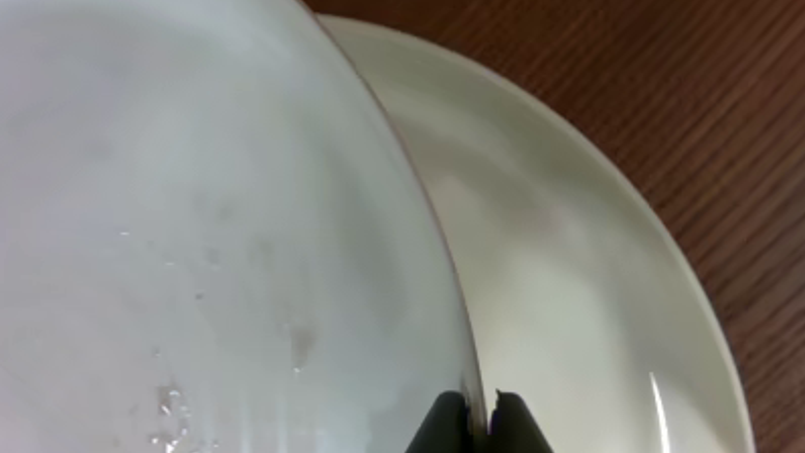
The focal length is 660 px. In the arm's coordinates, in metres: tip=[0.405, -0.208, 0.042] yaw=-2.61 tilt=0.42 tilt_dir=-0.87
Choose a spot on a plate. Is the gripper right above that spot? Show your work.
Plate: pixel (595, 326)
Going straight down, the gripper lands at: (497, 335)
Error right in the picture ≈ 0.022 m
Error up in the picture ≈ 0.003 m
Picture right, in the arm's axes = (cos(yaw), sin(yaw)) = (cos(-2.61), sin(-2.61)) = (-0.862, -0.507)
Picture up, in the arm's axes = (-sin(yaw), cos(yaw)) = (0.507, -0.862)
Move = error right × picture right + error up × picture up = 0.022 × (-0.862, -0.507) + 0.003 × (0.507, -0.862) = (-0.017, -0.014) m
Goal = tip + move = (0.405, -0.208) + (-0.017, -0.014) = (0.388, -0.222) m
Distance to move = √((-0.017)² + (-0.014)²) = 0.022 m
Lined up (within 0.02 m)? 0.022 ≥ 0.02, so no
